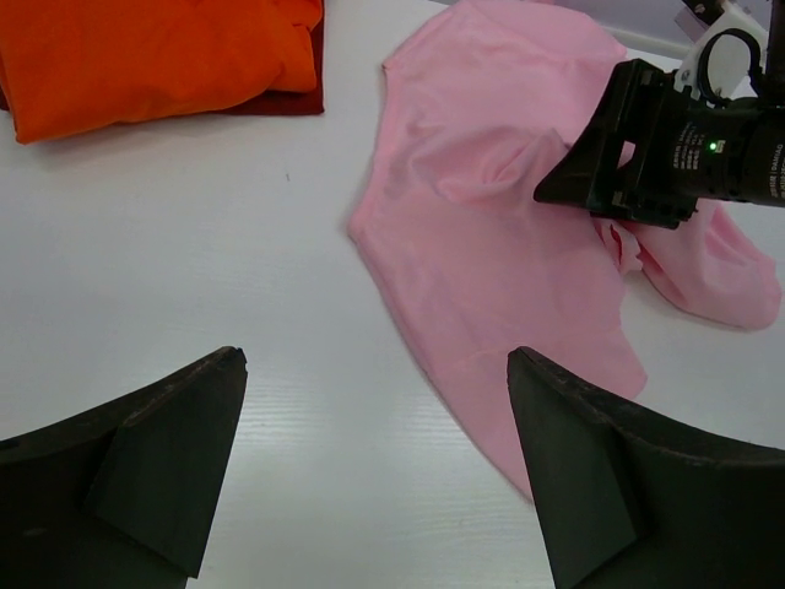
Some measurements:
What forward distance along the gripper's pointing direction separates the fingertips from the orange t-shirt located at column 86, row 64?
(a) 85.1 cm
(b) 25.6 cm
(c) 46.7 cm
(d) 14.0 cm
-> (b)
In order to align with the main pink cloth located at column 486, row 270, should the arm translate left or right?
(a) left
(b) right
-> (b)
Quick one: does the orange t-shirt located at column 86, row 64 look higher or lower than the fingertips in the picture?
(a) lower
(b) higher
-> (b)
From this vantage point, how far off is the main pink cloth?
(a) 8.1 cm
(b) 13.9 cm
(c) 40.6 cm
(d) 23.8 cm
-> (c)
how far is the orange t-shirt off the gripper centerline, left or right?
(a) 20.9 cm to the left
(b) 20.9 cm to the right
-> (a)
